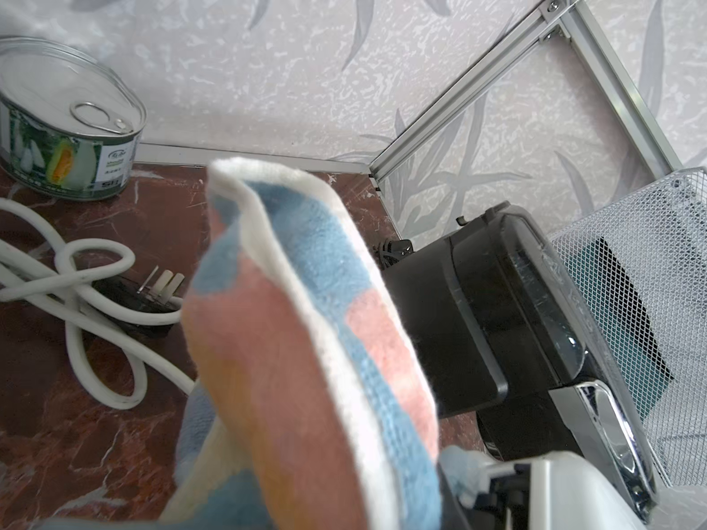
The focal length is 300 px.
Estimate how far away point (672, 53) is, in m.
0.401
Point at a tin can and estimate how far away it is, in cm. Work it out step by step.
Position in the image: (61, 122)
Edges: (31, 189), (75, 49)
Size in pixels = √((75 - 31)² + (189 - 49)²) = 147 px
Physical size ≈ 9.5 cm
Distance from the camera = focal length · physical size / size in pixels = 300 · 9.5 / 147 = 19.4 cm
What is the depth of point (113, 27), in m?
0.213
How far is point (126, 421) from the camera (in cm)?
19.9
